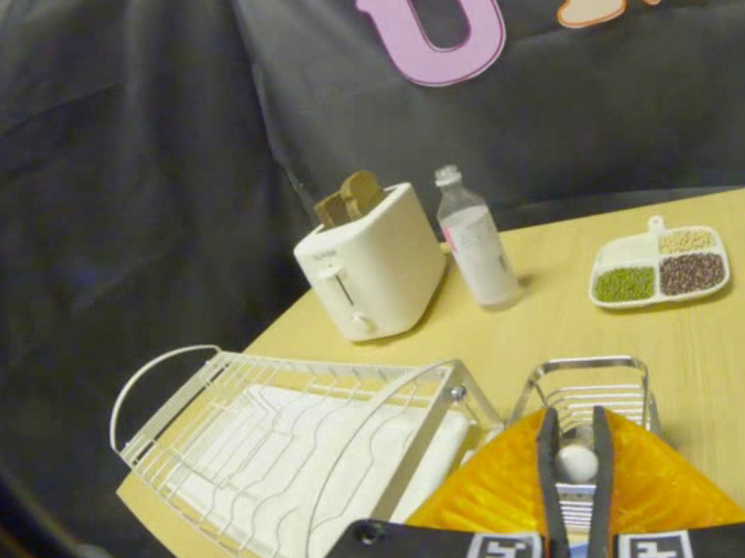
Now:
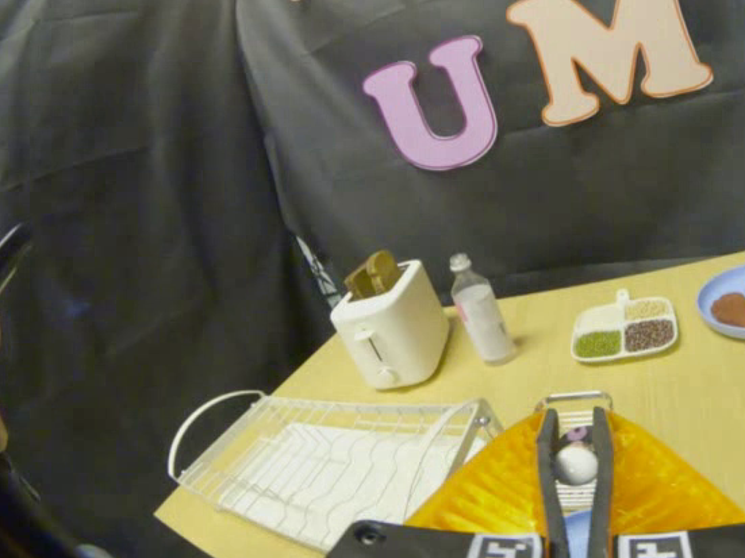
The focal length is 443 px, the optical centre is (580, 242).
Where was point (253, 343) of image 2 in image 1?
[233, 293]
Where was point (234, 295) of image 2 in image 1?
[214, 239]
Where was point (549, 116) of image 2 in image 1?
[566, 17]
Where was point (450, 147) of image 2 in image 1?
[452, 59]
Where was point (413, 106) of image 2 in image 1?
[410, 17]
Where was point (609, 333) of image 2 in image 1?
[639, 270]
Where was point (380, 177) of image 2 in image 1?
[375, 99]
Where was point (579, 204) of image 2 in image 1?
[602, 121]
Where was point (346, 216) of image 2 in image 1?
[337, 144]
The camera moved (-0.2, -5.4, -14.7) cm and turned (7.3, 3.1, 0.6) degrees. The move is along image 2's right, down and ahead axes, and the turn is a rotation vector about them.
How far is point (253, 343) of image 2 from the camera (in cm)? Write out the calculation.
Match in image 1: (233, 293)
Lens distortion: too large to triangulate
Depth ≈ 83.2 cm
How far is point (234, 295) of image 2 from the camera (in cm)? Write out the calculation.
Match in image 1: (214, 239)
Lens distortion: too large to triangulate
Depth ≈ 81.4 cm
